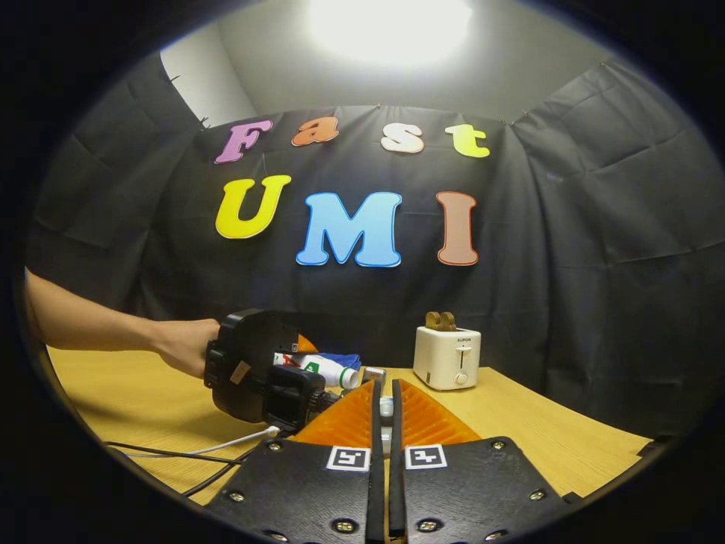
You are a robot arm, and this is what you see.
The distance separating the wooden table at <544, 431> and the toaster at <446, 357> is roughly 0.30 m.
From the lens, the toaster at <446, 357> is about 0.49 m away.
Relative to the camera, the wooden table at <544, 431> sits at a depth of 0.21 m.
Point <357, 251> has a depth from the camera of 0.81 m.
